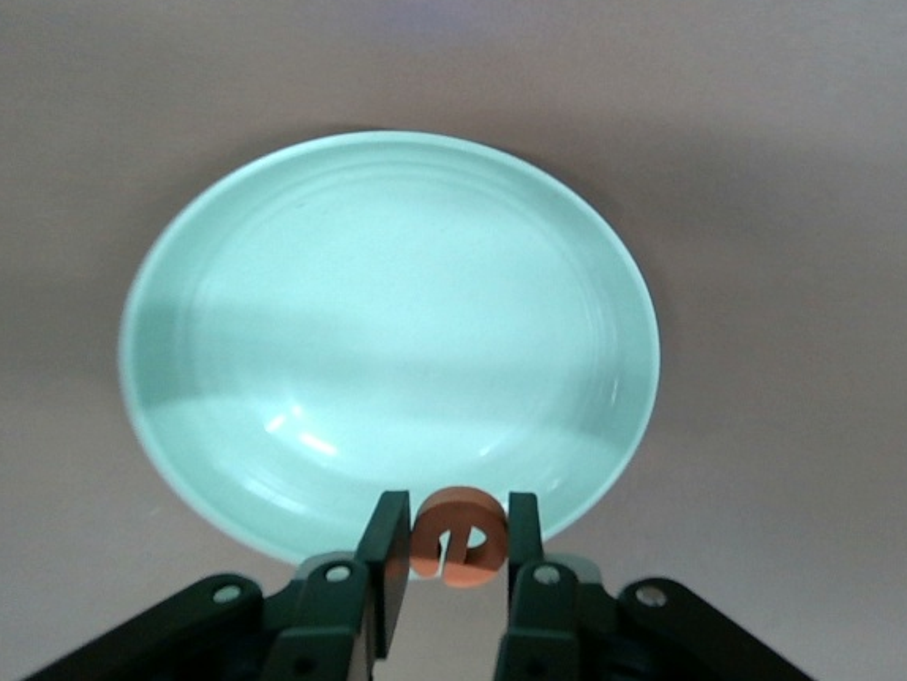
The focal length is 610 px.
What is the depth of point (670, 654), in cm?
9.7
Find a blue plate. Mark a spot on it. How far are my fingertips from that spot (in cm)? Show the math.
Where the fingertips would meet: at (461, 530), depth ≈ 16.4 cm
Blue plate: at (380, 312), depth ≈ 24.0 cm
Forward = object depth - fingertip depth = 24.0 - 16.4 = 7.6 cm
Right of the fingertips ≈ -3.7 cm
Down from the fingertips ≈ -5.8 cm
Straight-line distance = sqrt(forward^2 + right^2 + down^2) = sqrt(7.6^2 + (-3.7)^2 + (-5.8)^2) = 10.3 cm
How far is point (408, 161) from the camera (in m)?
0.21
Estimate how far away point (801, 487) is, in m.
0.31
